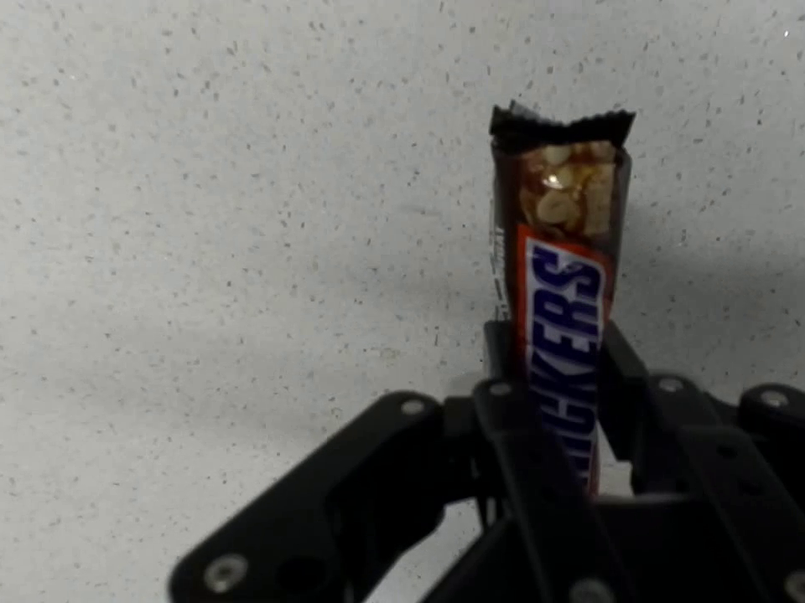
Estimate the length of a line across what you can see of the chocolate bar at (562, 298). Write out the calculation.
Physical size ≈ 2.9 cm
Edge pixels: (498, 293), (611, 302)
Size in the image = √((611 - 498)² + (302 - 293)²) = 113 px
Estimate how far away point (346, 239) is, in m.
0.28
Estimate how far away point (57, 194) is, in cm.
27.9
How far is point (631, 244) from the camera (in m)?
0.27
